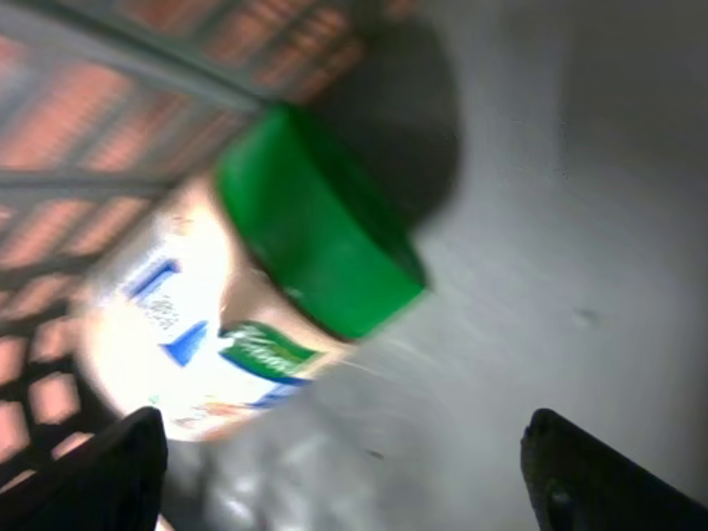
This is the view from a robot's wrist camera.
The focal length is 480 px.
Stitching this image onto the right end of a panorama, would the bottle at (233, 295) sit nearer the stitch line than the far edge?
yes

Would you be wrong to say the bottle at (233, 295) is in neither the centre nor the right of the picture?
no

